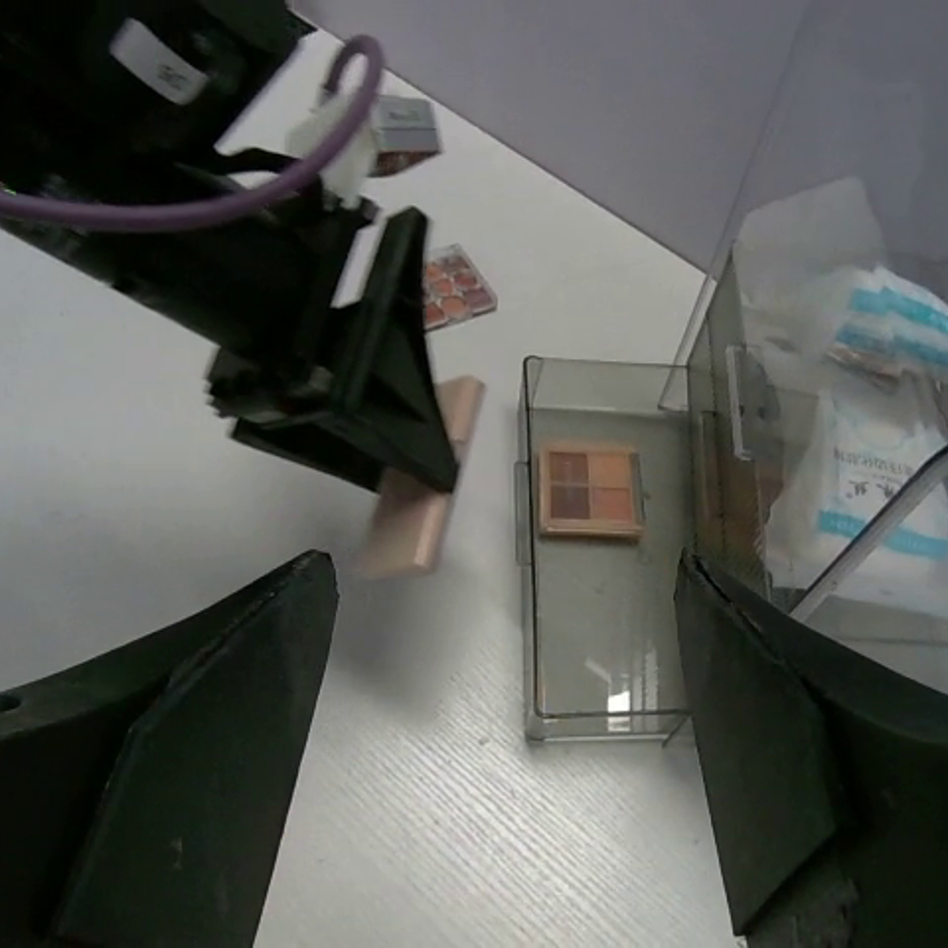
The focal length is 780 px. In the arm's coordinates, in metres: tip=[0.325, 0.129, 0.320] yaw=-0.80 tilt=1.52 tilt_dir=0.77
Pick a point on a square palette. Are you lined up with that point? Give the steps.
Square palette: at (591, 492)
Going straight down, the gripper lands at: (449, 865)
Error right in the picture ≈ 0.077 m
Error up in the picture ≈ 0.229 m
Picture right, in the arm's axes = (cos(yaw), sin(yaw)) = (cos(-0.80), sin(-0.80)) = (0.697, -0.717)
Picture up, in the arm's axes = (-sin(yaw), cos(yaw)) = (0.717, 0.697)
Move = error right · picture right + error up · picture up = 0.077 · (0.697, -0.717) + 0.229 · (0.717, 0.697) = (0.218, 0.104) m
New position = tip + move = (0.325, 0.129) + (0.218, 0.104) = (0.543, 0.233) m
Distance to move = √(0.218² + 0.104²) = 0.242 m
Lined up (within 0.02 m)? 0.242 ≥ 0.02, so no
